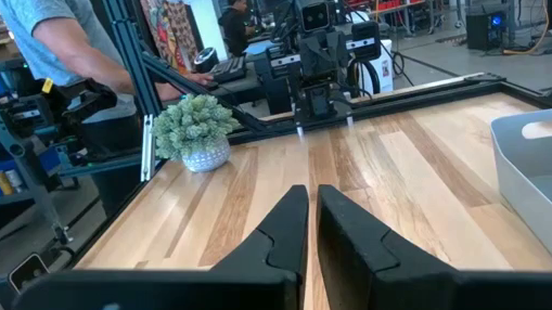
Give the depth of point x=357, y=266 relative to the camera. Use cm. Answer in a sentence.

Point x=357, y=266 has a depth from the camera of 6.6 cm.

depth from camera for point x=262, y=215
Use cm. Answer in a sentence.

From where the picture was taken, point x=262, y=215 is about 44.1 cm away.

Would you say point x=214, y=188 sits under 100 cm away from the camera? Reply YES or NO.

YES.

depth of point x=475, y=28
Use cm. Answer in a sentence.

The z-distance from the camera to point x=475, y=28 is 326.8 cm.

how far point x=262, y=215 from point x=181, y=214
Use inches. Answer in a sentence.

The distance separating point x=262, y=215 and point x=181, y=214 is roughly 4.9 in.

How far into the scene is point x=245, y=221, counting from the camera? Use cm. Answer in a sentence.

Along the camera's viewing axis, point x=245, y=221 is 44.0 cm out.

